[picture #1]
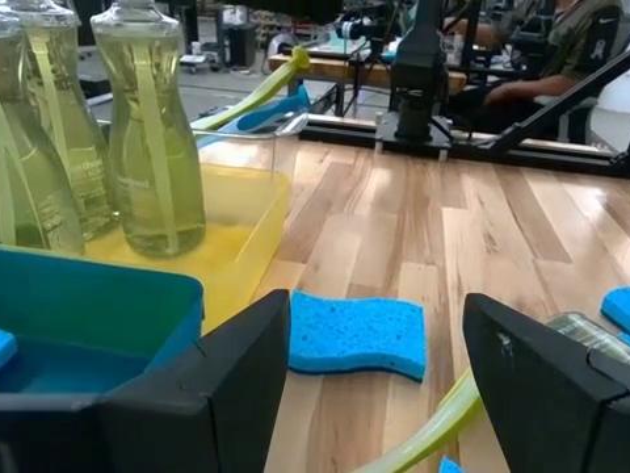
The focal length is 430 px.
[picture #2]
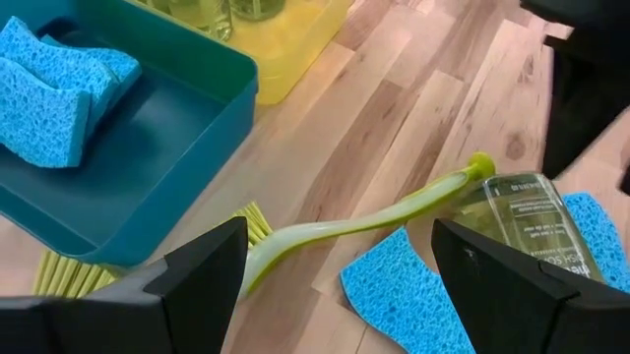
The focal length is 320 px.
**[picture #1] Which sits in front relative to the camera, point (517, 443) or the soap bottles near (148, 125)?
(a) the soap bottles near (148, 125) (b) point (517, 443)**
(b) point (517, 443)

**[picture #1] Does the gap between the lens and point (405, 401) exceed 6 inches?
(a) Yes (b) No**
(a) Yes

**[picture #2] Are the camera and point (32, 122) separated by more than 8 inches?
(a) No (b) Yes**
(b) Yes

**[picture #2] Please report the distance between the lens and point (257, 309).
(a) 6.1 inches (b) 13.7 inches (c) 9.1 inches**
(c) 9.1 inches

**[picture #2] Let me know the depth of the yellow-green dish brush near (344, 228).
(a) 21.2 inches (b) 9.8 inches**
(b) 9.8 inches

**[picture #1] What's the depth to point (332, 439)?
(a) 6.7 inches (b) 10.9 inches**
(b) 10.9 inches

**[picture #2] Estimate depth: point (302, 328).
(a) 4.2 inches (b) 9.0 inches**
(b) 9.0 inches

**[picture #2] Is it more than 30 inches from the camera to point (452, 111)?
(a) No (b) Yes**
(a) No

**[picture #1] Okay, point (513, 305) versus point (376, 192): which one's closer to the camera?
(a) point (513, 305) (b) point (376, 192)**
(a) point (513, 305)

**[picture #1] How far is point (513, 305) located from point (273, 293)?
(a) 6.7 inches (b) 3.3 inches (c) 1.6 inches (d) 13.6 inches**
(d) 13.6 inches

